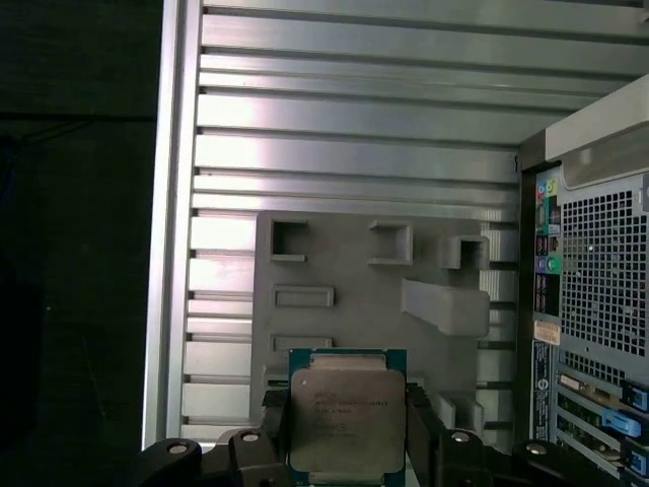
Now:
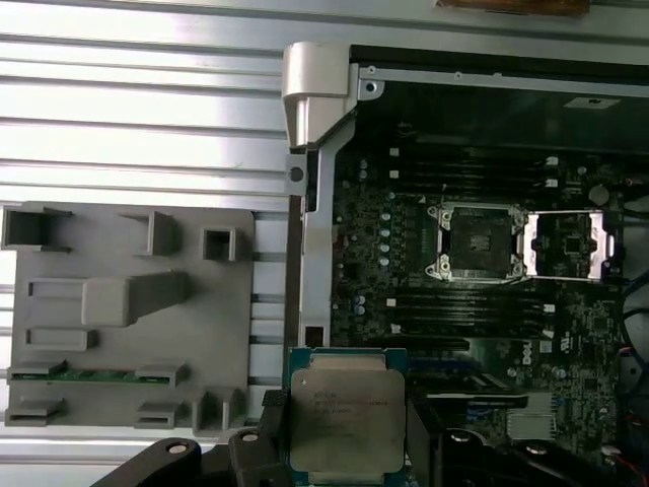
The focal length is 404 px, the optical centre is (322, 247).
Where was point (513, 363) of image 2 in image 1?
out of view
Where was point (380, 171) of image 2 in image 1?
hidden
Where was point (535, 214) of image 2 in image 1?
out of view
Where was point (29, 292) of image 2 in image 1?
[275, 300]
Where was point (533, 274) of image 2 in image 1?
out of view
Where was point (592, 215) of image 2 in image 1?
out of view
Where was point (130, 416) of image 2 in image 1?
hidden
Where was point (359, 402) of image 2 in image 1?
moved
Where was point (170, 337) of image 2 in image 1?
[405, 343]
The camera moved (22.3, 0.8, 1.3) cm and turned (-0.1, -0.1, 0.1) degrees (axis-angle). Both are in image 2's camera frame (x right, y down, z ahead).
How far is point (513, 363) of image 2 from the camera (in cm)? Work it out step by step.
Same point in image 1: out of view, so can't triangulate
Depth ≈ 37.6 cm
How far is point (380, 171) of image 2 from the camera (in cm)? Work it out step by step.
Same point in image 1: hidden, so can't triangulate
Depth ≈ 37.1 cm
